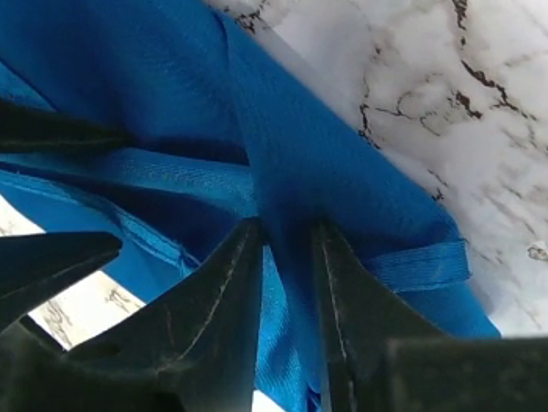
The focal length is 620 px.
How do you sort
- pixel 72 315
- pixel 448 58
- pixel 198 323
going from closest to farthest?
pixel 198 323 → pixel 448 58 → pixel 72 315

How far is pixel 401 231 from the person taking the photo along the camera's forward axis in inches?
5.38

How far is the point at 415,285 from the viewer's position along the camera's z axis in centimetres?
14.0

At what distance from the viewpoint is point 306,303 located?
155mm

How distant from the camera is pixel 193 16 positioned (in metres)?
0.133

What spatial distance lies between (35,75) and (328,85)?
0.280 feet

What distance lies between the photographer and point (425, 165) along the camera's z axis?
13.1 cm

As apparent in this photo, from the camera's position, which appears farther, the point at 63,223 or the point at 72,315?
the point at 72,315

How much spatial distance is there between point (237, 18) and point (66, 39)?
50 mm

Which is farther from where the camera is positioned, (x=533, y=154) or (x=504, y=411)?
(x=533, y=154)

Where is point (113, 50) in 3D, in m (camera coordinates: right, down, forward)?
(-0.039, -0.038, 0.150)

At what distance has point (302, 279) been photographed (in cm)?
15.2

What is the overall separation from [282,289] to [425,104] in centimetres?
6.3

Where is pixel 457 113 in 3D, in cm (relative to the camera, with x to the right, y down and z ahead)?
(3.7, -1.8, 12.0)

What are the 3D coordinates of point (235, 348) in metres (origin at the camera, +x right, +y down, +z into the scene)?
(-0.006, 0.021, 0.094)

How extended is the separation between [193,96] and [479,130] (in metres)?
0.067

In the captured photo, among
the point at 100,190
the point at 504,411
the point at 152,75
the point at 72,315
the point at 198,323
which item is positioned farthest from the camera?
the point at 72,315

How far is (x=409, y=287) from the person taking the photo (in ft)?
0.463

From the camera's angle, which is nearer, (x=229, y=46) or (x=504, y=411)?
(x=504, y=411)

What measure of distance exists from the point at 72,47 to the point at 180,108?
3.4 cm

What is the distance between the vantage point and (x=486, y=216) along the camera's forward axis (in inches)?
5.16

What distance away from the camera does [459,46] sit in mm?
111

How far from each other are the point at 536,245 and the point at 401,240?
0.094ft
